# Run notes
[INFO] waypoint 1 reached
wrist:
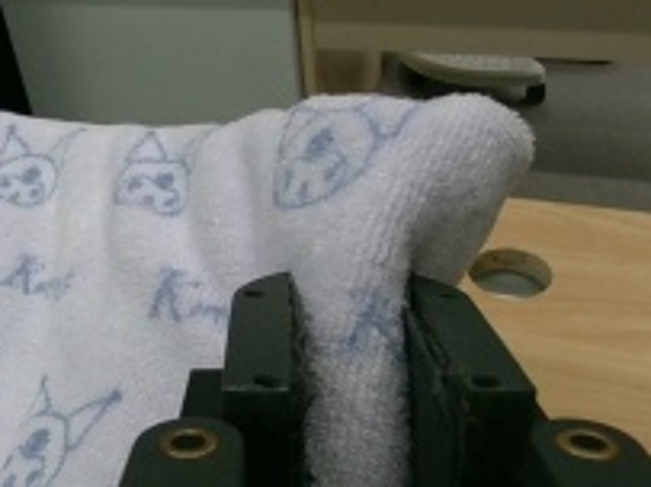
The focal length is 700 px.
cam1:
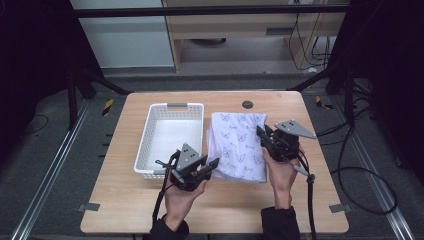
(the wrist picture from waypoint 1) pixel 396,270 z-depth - 9.3 cm.
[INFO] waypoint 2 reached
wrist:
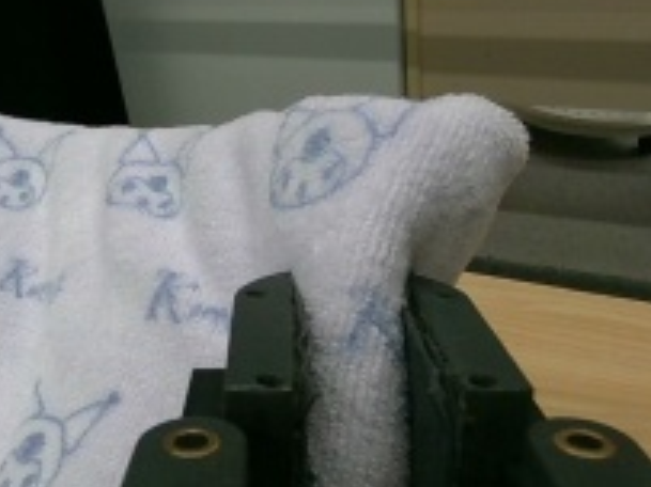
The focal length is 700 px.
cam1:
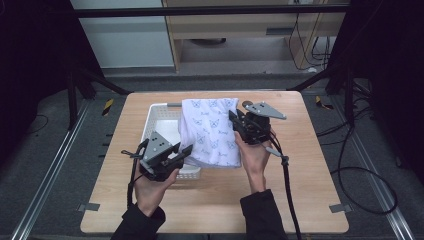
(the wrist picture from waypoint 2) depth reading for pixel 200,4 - 145.5 cm.
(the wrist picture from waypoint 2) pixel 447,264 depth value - 11.0 cm.
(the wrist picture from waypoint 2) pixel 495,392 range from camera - 7.1 cm.
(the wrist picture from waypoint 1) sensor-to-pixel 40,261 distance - 14.3 cm.
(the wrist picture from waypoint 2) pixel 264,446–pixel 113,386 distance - 3.9 cm.
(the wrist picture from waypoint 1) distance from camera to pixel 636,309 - 40.1 cm.
